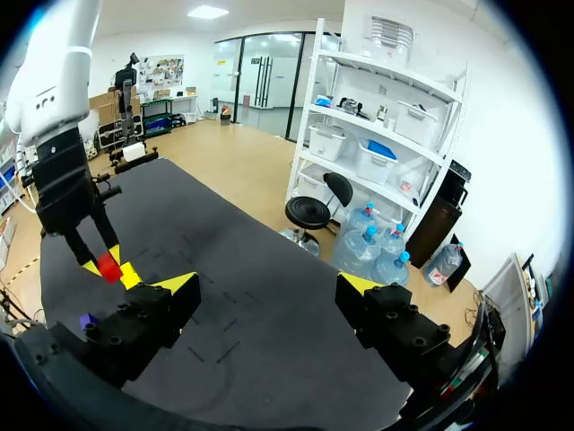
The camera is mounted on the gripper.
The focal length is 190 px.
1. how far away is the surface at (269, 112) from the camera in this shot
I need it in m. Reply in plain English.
Around 3.45 metres.
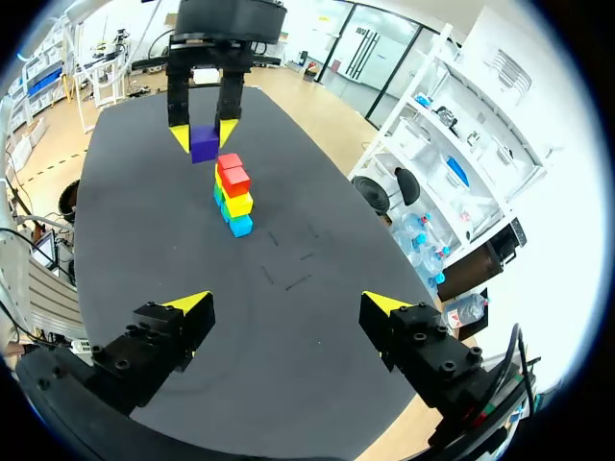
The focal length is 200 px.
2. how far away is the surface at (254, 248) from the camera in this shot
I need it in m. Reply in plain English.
Around 0.35 metres.
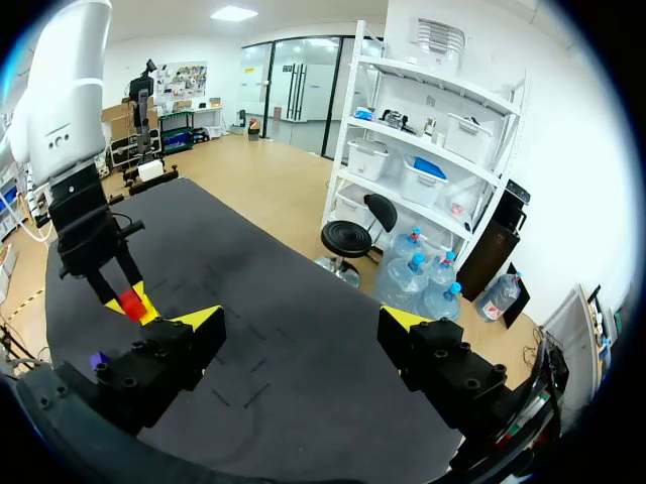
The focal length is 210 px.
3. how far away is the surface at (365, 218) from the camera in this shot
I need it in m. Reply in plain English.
Around 1.53 metres.
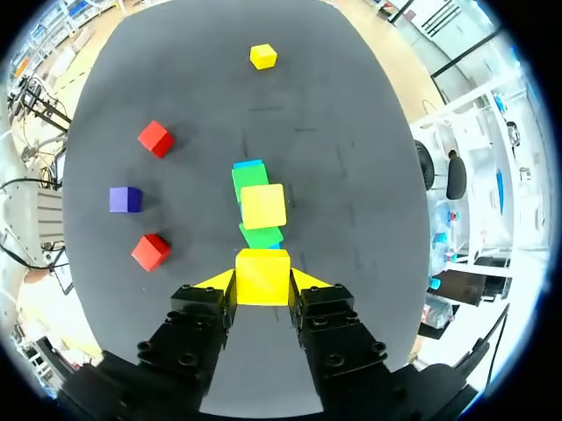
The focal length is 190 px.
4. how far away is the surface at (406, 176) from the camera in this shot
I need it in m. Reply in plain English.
Around 0.27 metres.
